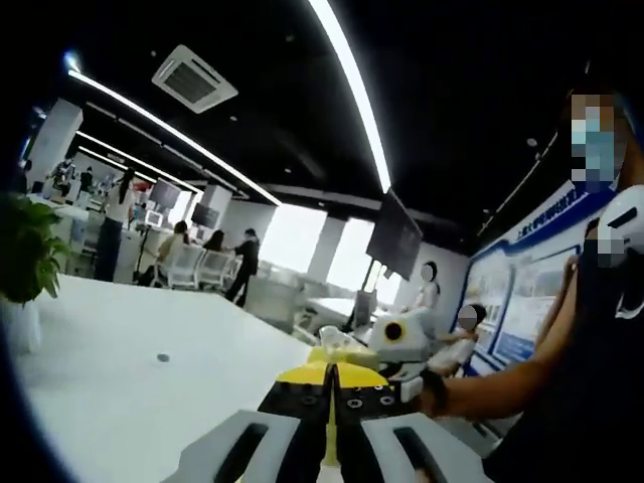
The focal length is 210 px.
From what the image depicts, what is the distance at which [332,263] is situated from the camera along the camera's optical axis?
4.950m

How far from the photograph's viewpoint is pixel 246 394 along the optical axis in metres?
0.445

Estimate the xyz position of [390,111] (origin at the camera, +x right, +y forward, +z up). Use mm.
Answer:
(595, 1730, 1534)

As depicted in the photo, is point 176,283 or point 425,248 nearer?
point 176,283

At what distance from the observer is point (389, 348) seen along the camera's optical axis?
0.774ft

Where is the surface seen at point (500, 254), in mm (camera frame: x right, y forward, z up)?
(2419, 2373, 99)

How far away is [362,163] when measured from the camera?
3.027 meters

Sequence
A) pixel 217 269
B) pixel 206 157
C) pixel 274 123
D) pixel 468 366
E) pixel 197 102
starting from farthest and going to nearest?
pixel 206 157, pixel 217 269, pixel 274 123, pixel 468 366, pixel 197 102

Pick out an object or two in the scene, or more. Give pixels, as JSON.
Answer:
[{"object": "blue-and-white wall display board", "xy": [523, 292]}]

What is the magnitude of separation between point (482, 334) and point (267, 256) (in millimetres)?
5020

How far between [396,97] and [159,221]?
3.486 meters

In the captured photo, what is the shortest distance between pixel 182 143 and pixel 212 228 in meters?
2.270

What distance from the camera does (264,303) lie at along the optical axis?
1.654m

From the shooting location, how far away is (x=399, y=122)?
1855 millimetres

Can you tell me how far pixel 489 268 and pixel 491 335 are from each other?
131.2 centimetres

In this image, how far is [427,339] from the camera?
0.232 metres

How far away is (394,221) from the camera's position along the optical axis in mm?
1089

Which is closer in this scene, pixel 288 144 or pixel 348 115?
pixel 348 115
